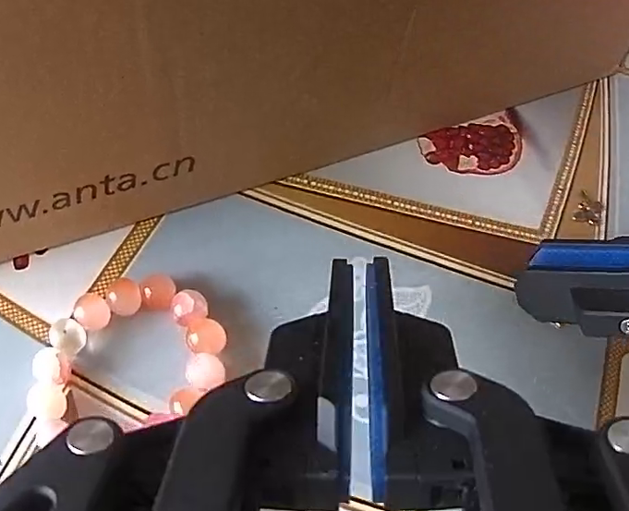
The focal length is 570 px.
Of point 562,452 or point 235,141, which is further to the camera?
point 235,141

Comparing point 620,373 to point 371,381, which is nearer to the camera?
point 371,381

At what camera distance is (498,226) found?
0.176m

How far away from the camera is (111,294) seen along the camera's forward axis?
0.473ft

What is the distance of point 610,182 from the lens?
191 millimetres

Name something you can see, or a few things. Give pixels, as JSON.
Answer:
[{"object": "pink bead bracelet", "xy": [128, 335]}]

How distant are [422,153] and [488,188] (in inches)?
1.01

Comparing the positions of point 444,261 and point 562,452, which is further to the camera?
point 444,261

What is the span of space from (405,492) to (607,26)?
198 millimetres

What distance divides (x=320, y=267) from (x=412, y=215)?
35mm

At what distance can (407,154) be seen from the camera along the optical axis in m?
0.189

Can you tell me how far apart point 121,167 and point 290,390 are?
85 mm

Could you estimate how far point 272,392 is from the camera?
0.083m

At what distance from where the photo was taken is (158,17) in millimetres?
107

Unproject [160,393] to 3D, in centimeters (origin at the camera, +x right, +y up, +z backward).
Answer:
(-3.9, -3.6, -13.9)

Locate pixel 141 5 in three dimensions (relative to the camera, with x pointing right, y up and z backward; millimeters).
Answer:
(-36, 49, -103)

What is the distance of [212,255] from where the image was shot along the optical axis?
0.162 m

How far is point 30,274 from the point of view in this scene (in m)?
0.151
